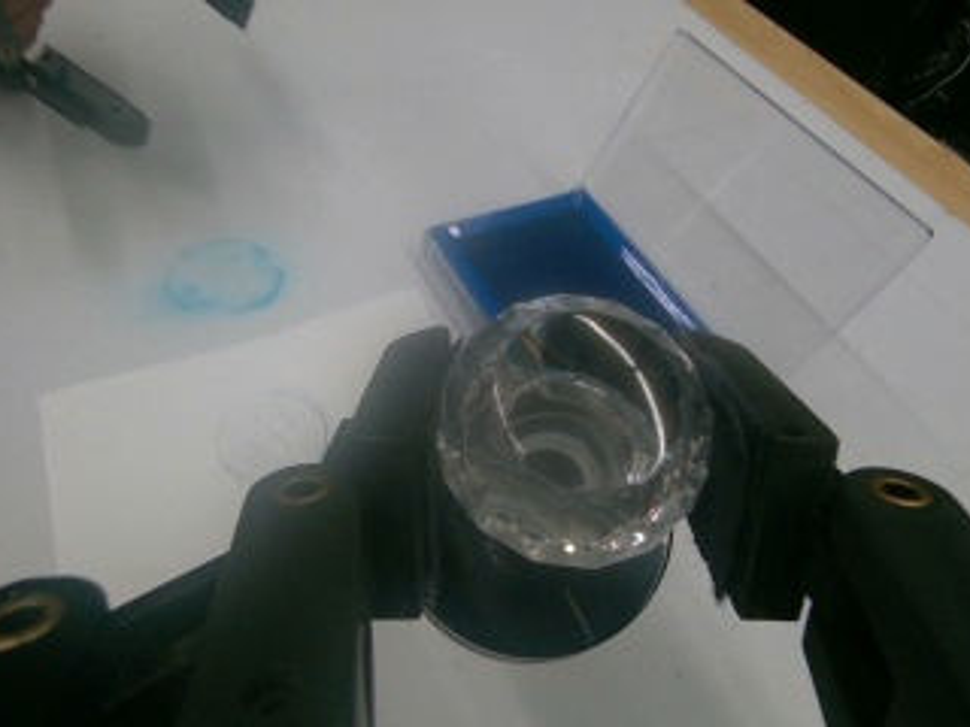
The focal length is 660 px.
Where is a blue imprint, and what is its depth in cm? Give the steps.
Pixel: (225, 280)
Opposite edges: (171, 275), (283, 275)
Size in pixels = 283 - 171 = 112 px
Real size ≈ 4.6 cm
Distance = focal length · real size / size in pixels = 660 · 4.6 / 112 = 27.1 cm
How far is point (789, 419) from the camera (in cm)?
8.0
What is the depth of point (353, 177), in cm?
33.2
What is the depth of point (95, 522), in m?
0.212
